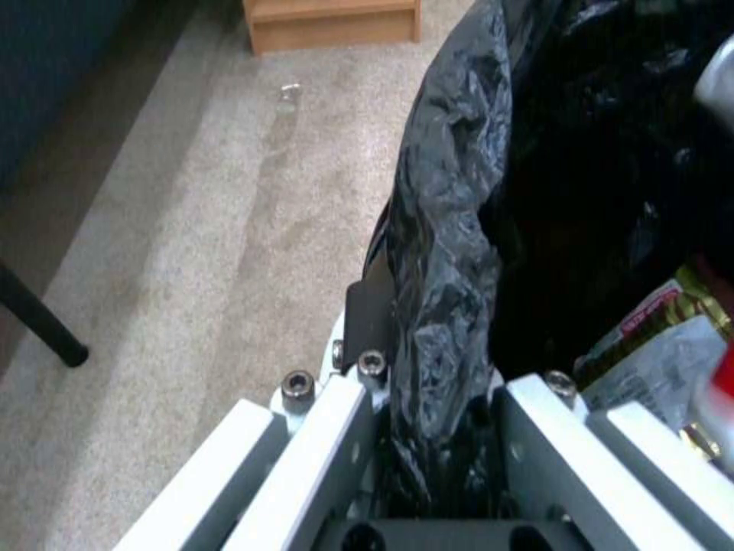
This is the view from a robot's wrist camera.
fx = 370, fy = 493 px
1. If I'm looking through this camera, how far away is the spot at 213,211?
About 25.4 inches
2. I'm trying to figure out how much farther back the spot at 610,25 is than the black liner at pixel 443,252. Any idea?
About 2.3 inches
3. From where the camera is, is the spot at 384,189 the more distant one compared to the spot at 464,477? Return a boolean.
True
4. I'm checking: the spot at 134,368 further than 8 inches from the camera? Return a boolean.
True
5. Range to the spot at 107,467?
About 17.2 inches
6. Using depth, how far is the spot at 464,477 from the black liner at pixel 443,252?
About 1.4 inches
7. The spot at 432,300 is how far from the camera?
About 3.3 inches
